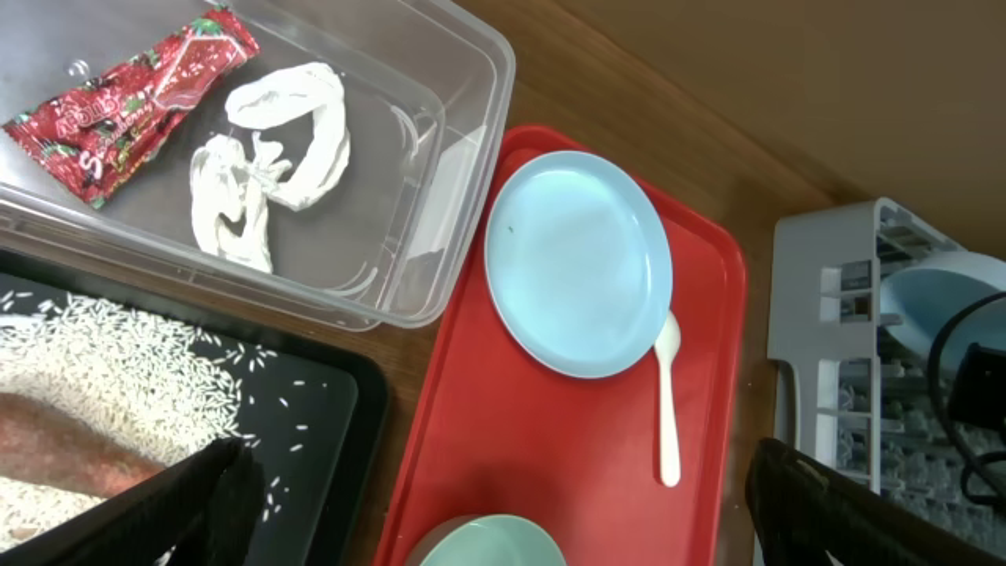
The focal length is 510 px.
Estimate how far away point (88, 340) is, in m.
0.269
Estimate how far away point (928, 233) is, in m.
0.527
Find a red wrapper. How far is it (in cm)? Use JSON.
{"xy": [91, 132], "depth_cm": 27.3}
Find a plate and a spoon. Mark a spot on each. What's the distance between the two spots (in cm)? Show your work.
Plate: pixel (577, 250), depth ≈ 42.9 cm
Spoon: pixel (668, 340), depth ≈ 45.8 cm
Gap in the image plane ≈ 11.7 cm
Depth gap = 45.8 − 42.9 = 2.9 cm
Total distance = √(gap in the image plane² + depth gap²) = √(11.7² + 2.9²) = 12.1 cm
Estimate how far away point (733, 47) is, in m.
0.465
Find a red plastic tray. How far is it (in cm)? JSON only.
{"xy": [532, 441], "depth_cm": 38.7}
